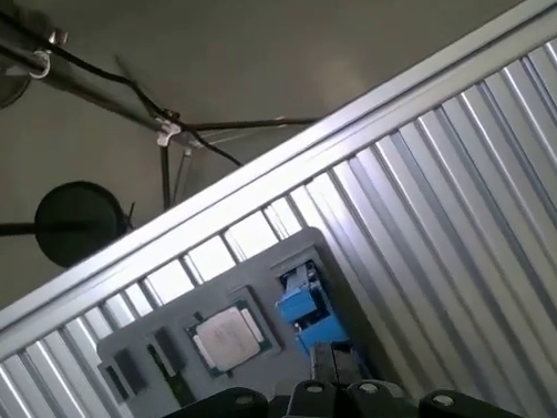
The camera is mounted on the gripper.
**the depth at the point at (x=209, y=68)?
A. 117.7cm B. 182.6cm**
A.

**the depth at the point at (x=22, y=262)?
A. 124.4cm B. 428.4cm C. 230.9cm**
A.

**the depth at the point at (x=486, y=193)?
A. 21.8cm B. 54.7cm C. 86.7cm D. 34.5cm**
D.

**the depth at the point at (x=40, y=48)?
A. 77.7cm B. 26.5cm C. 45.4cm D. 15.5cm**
C.

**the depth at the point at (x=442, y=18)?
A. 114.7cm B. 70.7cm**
A.

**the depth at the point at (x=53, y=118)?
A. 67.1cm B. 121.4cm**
B.

